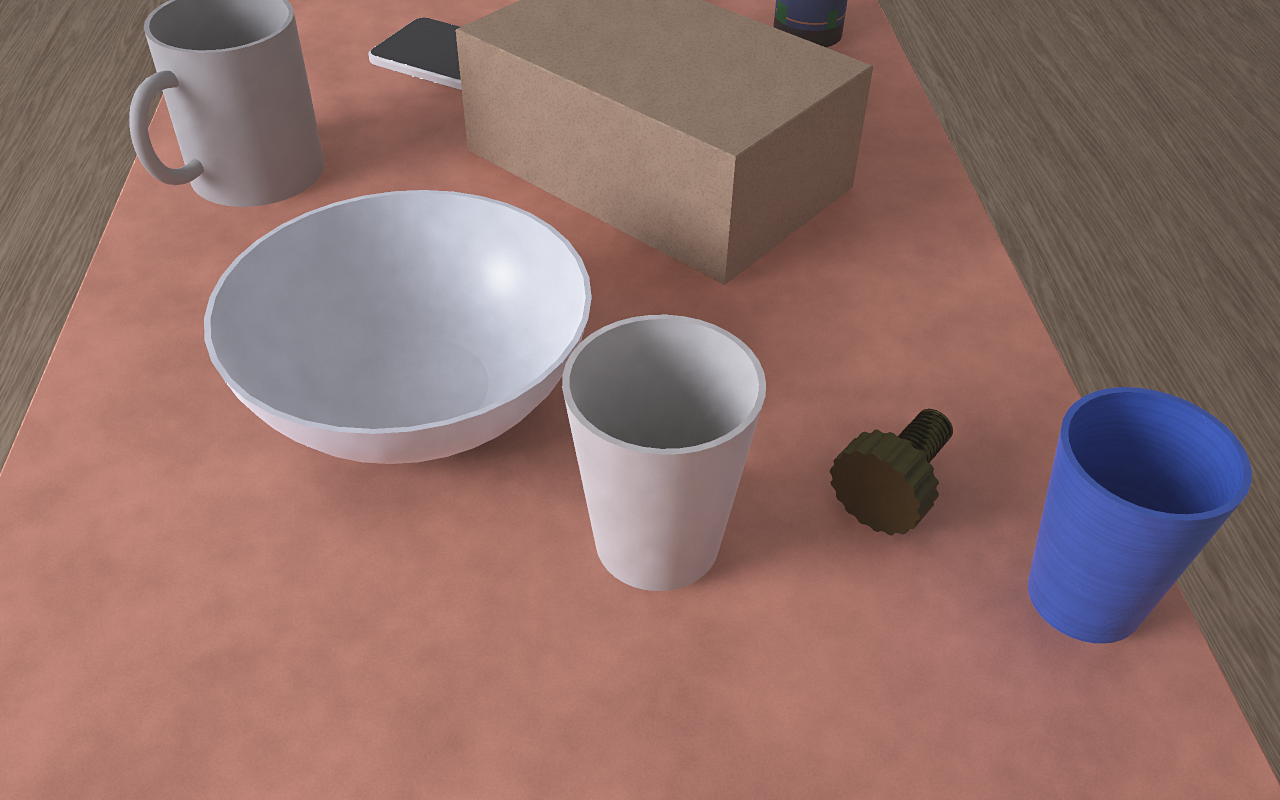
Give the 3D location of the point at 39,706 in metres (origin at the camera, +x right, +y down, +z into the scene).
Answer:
(-0.248, 0.126, 0.473)

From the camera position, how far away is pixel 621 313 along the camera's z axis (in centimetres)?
66.0

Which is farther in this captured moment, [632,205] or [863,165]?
[863,165]

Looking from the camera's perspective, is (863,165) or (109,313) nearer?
(109,313)

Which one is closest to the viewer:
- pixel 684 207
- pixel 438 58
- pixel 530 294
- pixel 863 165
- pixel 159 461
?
pixel 159 461

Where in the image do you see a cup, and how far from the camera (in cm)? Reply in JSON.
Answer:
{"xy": [1118, 540], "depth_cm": 44.7}

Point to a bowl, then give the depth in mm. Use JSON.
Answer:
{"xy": [399, 323], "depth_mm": 640}

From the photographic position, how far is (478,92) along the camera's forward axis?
0.738m

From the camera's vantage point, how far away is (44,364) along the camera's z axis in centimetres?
184.2

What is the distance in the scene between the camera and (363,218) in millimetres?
630

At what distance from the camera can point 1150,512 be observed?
1.412 feet

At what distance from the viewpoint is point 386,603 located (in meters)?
0.513

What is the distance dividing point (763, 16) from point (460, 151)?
1.001ft

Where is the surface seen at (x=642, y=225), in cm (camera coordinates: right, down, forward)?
(0.2, -10.7, 70.0)

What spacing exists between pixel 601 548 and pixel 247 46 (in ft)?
1.221

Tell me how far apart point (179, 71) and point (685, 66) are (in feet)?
0.973

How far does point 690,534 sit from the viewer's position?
487 millimetres

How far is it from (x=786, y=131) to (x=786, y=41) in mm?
97

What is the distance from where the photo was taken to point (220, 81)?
2.196 ft
